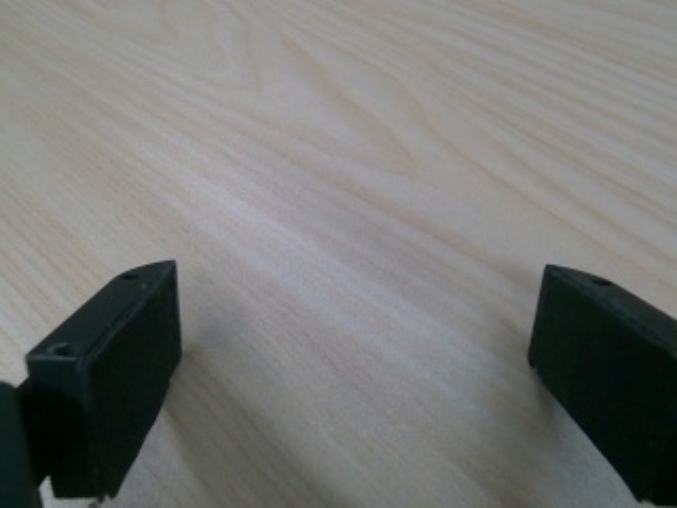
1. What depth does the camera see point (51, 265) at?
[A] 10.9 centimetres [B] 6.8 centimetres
A
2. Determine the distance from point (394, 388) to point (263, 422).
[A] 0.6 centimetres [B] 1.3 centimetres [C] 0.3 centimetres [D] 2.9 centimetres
D
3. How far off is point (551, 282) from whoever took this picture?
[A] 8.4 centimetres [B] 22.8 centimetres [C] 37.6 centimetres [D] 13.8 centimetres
A
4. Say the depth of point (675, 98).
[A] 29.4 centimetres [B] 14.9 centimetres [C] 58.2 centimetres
B
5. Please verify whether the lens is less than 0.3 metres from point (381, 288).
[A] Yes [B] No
A
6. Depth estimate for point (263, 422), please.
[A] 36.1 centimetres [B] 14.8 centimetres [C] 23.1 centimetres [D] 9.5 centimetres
D
